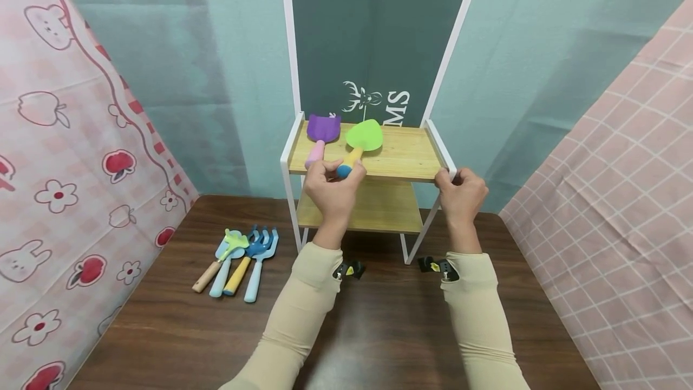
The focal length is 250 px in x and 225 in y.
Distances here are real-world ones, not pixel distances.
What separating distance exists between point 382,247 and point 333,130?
0.385m

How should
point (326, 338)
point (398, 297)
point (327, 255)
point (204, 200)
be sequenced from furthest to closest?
point (204, 200) → point (398, 297) → point (326, 338) → point (327, 255)

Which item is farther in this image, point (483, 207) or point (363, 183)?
point (483, 207)

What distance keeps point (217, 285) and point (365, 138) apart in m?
0.487

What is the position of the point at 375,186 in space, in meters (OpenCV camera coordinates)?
(0.091, -0.025, 0.653)

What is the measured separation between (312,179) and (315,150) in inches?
4.49

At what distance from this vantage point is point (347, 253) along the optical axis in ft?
2.210

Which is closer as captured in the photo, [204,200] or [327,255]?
[327,255]

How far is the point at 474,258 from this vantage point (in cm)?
37.4

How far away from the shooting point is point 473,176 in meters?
0.395

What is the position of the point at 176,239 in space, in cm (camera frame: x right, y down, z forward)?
(-45.0, 13.3, 68.2)

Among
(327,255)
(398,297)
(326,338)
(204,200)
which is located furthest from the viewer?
(204,200)

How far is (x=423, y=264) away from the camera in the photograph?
434mm

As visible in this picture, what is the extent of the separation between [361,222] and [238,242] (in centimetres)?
33.7

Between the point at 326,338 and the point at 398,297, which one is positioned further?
the point at 398,297

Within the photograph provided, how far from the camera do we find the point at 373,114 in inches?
23.74

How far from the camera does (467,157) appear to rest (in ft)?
2.244

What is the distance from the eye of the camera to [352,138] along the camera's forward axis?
472 mm

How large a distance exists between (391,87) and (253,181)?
1.634 ft

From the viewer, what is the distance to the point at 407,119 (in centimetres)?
61.7

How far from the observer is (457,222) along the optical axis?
0.388 m

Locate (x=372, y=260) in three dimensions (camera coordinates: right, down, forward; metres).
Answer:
(0.085, 0.194, 0.668)

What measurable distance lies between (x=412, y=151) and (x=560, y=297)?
54.6 cm
